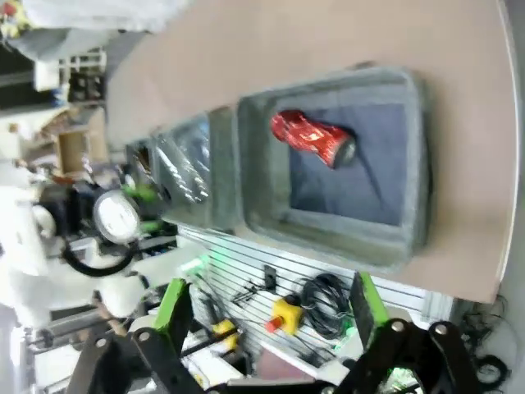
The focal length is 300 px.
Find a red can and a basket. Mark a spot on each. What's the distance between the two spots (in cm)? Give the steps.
Red can: at (312, 138), depth ≈ 39.9 cm
Basket: at (361, 185), depth ≈ 40.0 cm
Difference in the image plane ≈ 9.4 cm
Depth difference = 40.0 − 39.9 = 0.1 cm
Straight-line distance = √(difference in the image plane² + depth difference²) = √(9.4² + 0.1²) = 9.4 cm
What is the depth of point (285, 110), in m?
0.44
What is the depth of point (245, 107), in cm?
45.1
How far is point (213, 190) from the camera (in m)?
0.51
